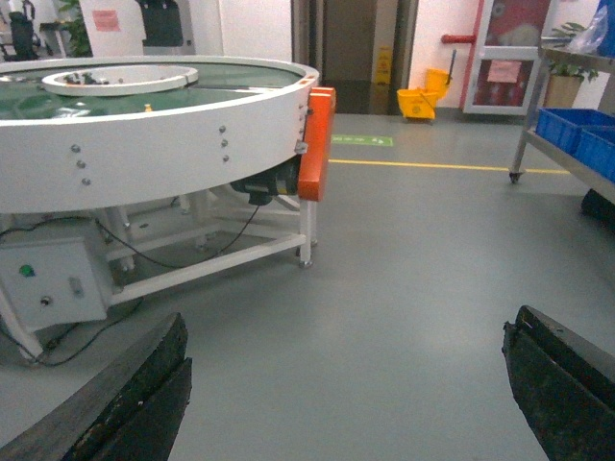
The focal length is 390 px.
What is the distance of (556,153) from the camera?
2264 millimetres

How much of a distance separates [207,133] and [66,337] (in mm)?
967

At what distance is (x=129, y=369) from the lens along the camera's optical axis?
78 mm

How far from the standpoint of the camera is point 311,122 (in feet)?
4.766

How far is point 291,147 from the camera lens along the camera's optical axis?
1404mm

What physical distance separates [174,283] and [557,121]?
2.318 metres

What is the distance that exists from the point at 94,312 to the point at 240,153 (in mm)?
718

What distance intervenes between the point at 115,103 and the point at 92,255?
1.744ft

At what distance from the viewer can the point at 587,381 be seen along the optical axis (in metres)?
0.076

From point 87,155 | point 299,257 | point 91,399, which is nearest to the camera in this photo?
point 91,399

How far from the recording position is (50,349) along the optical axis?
1380 millimetres

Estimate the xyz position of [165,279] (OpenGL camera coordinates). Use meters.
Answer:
(-0.568, -0.156, -1.468)

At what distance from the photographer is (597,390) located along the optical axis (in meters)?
0.074

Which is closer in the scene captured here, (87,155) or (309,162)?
(87,155)

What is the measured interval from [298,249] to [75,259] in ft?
3.308

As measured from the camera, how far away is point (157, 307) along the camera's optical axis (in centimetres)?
157.6

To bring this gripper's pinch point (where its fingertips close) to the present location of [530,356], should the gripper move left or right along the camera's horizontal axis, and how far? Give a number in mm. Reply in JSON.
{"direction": "right", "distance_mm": 41}

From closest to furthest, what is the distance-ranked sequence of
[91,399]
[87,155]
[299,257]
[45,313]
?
1. [91,399]
2. [87,155]
3. [45,313]
4. [299,257]

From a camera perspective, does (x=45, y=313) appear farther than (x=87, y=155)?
Yes

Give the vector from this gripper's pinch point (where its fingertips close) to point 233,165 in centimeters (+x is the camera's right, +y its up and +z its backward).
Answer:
(-26.0, 24.8, -109.2)

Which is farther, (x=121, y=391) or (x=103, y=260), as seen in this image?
(x=103, y=260)

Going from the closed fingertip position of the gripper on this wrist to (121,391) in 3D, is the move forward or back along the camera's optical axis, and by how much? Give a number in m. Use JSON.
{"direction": "back", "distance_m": 0.028}

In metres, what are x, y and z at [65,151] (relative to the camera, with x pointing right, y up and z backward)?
(-0.618, 0.217, -0.957)

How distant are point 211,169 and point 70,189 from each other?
0.367 m

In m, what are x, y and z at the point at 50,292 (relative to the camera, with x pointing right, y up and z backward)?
(-0.825, -0.167, -1.203)

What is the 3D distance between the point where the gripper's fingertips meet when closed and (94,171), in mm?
1086

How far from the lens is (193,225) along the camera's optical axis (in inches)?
73.44
